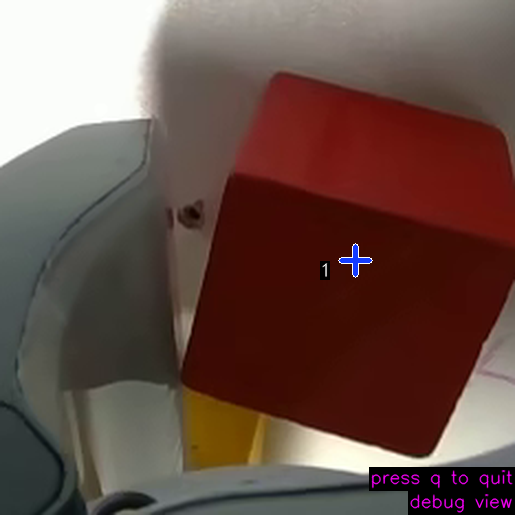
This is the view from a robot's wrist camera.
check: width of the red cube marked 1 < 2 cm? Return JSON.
{"answer": false}
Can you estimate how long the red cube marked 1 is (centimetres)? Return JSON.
{"answer_cm": 5.4}
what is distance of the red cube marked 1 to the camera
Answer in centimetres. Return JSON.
{"answer_cm": 11.2}
